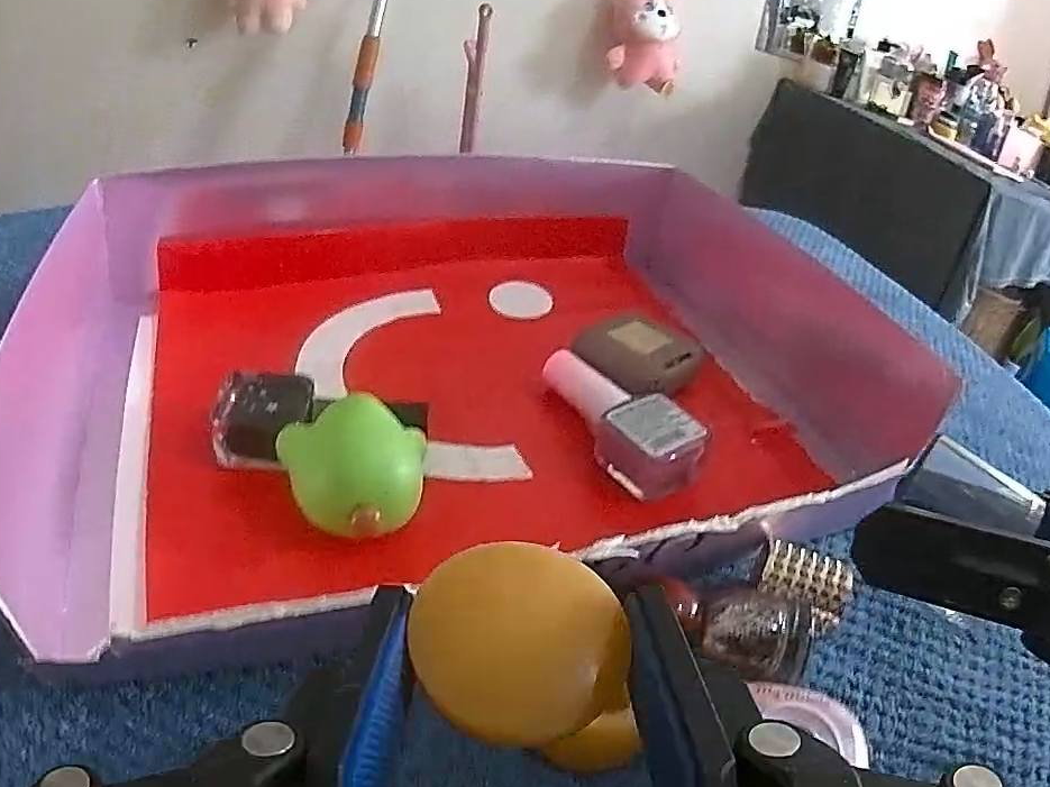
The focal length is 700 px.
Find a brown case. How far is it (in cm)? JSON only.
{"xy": [635, 354], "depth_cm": 29.0}
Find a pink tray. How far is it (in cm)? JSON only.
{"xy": [29, 445], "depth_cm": 17.0}
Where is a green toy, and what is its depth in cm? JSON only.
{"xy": [355, 478], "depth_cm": 19.5}
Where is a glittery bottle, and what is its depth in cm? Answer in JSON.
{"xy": [759, 618], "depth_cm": 18.3}
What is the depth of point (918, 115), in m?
1.430
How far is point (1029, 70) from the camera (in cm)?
163.5
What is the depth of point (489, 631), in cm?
10.8
